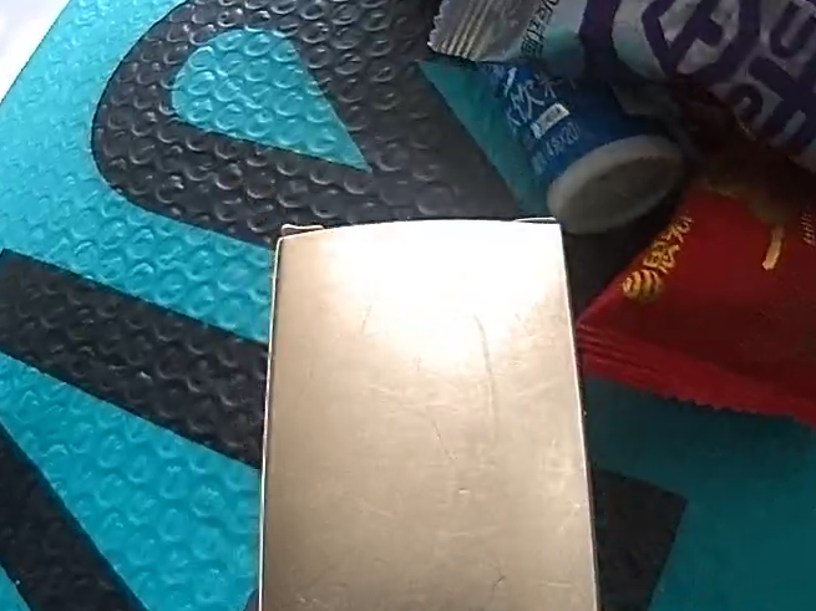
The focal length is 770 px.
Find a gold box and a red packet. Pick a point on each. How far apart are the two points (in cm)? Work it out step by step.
Gold box: at (430, 548), depth ≈ 9.4 cm
Red packet: at (735, 317), depth ≈ 11.6 cm
Gap across the image ≈ 5.9 cm
Depth gap = 11.6 - 9.4 = 2.2 cm
Distance = √(gap across the image² + depth gap²) = √(5.9² + 2.2²) = 6.3 cm
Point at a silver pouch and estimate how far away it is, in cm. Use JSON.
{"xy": [735, 37], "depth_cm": 9.7}
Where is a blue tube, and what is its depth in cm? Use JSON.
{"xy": [523, 62], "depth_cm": 13.1}
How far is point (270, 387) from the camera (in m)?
0.102
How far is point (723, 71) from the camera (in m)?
0.103
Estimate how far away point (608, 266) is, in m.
0.145
